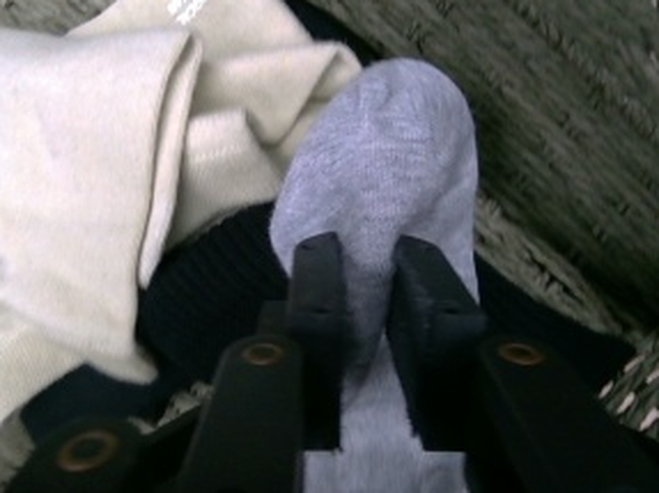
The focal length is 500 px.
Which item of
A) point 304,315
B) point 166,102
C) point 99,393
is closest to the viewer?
point 304,315

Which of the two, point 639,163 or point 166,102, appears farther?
point 639,163

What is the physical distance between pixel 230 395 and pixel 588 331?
100 millimetres

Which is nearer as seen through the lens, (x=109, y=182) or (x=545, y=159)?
(x=109, y=182)

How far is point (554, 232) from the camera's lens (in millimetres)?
150

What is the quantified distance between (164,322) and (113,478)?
7.3cm

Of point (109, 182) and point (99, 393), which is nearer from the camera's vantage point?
point (109, 182)

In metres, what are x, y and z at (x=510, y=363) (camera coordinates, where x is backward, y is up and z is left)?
(-0.068, -0.016, -0.024)

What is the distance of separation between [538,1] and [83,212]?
13.0cm

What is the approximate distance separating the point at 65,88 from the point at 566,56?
0.132m

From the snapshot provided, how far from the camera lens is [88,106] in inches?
4.49

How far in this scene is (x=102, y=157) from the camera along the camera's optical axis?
115 mm

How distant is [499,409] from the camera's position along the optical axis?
6.2 centimetres

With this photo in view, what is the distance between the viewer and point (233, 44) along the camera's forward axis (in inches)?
5.16

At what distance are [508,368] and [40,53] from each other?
0.418 ft

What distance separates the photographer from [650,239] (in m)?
0.148

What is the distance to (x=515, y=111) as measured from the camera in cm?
14.5

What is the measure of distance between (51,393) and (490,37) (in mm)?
162

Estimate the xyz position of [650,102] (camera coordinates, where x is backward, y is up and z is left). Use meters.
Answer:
(-0.131, 0.038, -0.084)

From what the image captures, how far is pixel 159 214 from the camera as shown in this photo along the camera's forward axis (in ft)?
0.371

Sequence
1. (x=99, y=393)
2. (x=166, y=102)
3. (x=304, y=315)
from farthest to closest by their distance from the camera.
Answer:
(x=99, y=393), (x=166, y=102), (x=304, y=315)

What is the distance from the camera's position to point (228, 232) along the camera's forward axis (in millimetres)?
120

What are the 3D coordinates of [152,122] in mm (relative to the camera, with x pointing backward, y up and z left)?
(-108, 27, 39)
